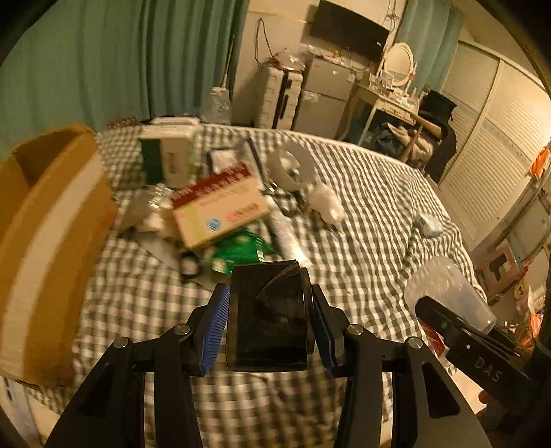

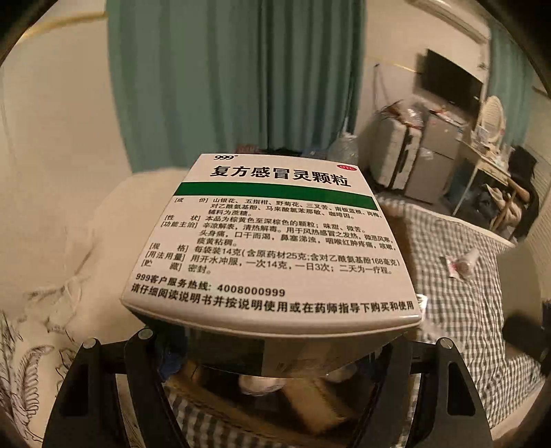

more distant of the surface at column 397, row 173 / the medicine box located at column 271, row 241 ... surface at column 397, row 173
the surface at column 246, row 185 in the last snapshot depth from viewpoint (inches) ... 3
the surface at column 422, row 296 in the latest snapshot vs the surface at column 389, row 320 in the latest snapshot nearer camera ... surface at column 389, row 320 in the latest snapshot
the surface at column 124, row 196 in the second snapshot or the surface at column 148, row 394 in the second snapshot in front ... surface at column 148, row 394 in the second snapshot
